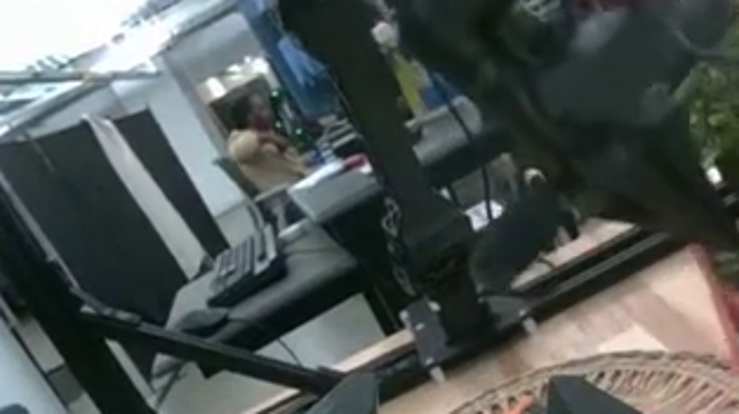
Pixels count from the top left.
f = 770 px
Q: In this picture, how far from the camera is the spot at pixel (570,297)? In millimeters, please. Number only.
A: 790
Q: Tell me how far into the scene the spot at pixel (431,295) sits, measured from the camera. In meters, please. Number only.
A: 0.779
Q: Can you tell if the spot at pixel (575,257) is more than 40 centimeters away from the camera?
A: Yes.
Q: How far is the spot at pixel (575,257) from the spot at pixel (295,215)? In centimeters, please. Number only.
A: 81.2
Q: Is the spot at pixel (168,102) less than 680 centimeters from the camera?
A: Yes.
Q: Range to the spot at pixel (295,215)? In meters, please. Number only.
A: 1.568
